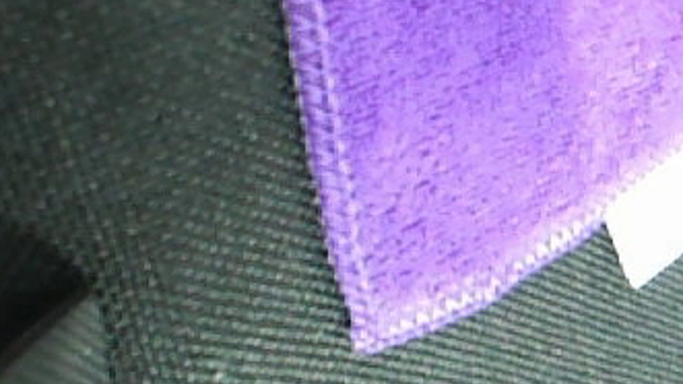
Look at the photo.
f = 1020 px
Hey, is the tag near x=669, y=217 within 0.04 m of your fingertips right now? No
